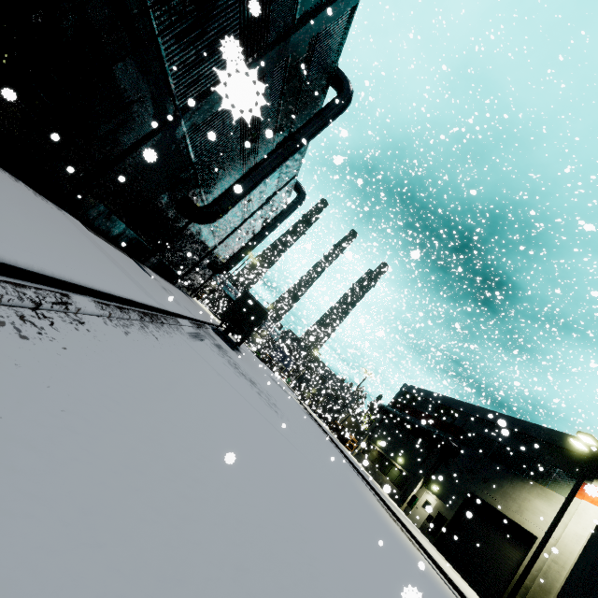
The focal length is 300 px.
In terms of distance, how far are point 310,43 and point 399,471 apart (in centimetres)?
3255

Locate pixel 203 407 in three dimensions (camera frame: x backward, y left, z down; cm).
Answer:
(-536, 172, 195)

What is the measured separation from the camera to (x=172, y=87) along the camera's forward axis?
8969 millimetres

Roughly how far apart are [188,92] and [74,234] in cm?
612

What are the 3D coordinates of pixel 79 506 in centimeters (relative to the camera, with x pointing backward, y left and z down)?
(-184, 135, 128)

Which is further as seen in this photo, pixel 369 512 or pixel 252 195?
pixel 252 195

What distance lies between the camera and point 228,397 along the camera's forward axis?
779cm

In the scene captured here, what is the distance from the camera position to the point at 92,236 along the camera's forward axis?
9859 mm

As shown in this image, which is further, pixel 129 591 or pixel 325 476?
pixel 325 476

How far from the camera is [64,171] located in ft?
28.4

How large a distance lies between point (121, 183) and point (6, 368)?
33.8 feet

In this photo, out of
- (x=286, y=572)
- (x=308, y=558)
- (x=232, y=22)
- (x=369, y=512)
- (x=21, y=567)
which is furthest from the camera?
(x=369, y=512)

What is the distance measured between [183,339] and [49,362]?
272 inches

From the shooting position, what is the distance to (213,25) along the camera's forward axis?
874 centimetres

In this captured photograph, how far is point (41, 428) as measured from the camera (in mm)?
2072

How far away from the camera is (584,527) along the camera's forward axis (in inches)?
599

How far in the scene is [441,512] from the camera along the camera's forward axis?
71.5 ft

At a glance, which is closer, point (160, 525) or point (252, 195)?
point (160, 525)

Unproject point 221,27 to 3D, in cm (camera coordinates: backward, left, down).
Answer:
(-902, 233, -819)

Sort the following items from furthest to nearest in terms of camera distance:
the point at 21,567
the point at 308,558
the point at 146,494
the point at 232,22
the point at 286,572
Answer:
the point at 232,22, the point at 308,558, the point at 286,572, the point at 146,494, the point at 21,567

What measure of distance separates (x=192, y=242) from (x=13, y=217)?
55.6ft

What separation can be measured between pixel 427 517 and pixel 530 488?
24.4 ft

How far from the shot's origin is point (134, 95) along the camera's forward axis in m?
8.52
